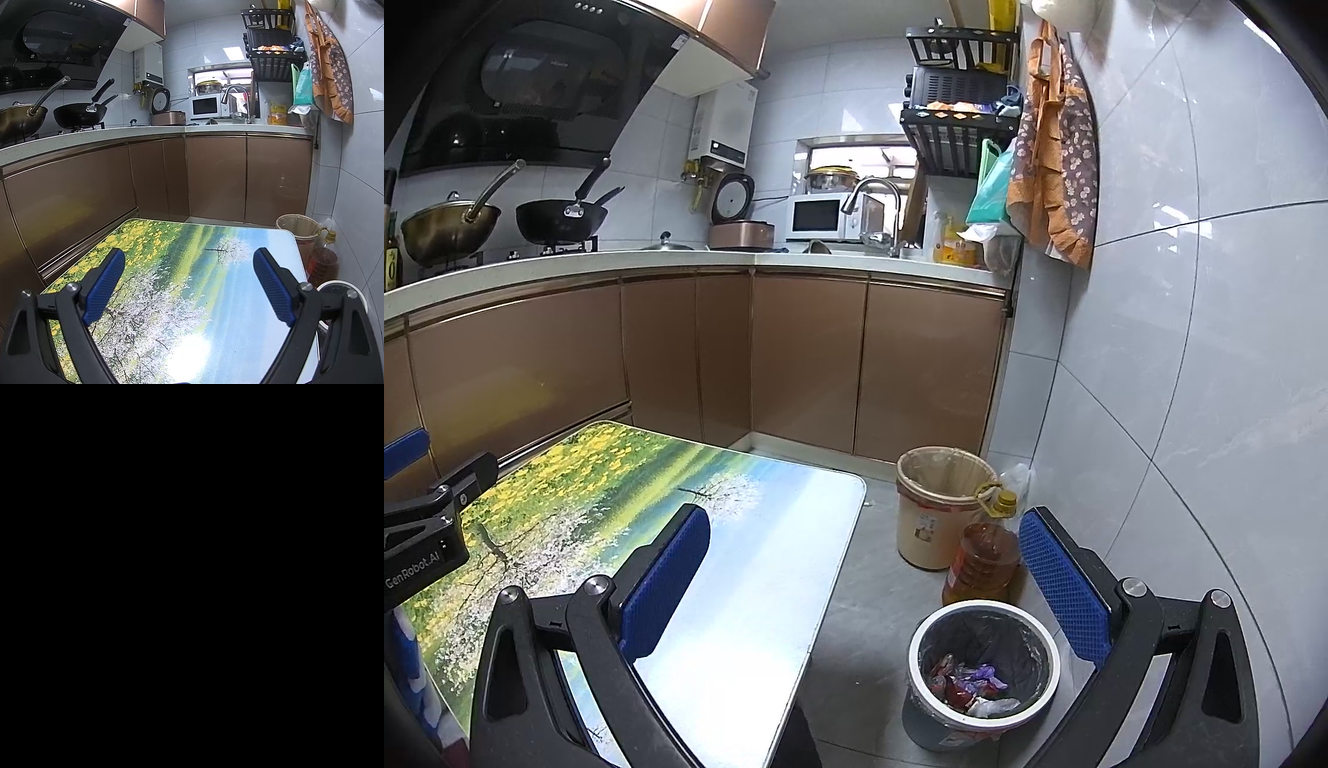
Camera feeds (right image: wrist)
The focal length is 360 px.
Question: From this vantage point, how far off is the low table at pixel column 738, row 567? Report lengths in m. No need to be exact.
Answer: Roughly 0.35 m.

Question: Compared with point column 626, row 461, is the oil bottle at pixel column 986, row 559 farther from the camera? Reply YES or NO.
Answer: YES

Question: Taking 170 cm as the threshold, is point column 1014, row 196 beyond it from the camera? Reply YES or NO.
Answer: NO

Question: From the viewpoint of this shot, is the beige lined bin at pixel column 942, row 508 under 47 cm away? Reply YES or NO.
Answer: NO

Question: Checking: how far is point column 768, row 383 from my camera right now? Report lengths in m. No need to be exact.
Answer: I'd estimate 1.36 m.

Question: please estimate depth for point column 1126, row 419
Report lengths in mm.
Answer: 434 mm.

